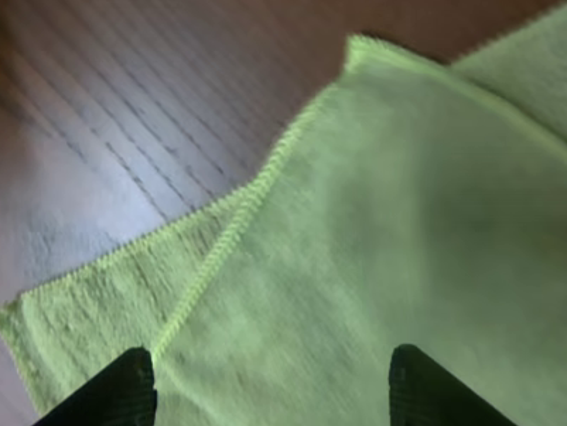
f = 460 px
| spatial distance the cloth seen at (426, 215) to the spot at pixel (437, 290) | 3 cm |
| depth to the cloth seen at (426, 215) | 15 cm |
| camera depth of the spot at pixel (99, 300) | 18 cm |
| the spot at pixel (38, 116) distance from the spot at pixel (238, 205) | 8 cm |
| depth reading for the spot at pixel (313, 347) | 17 cm |
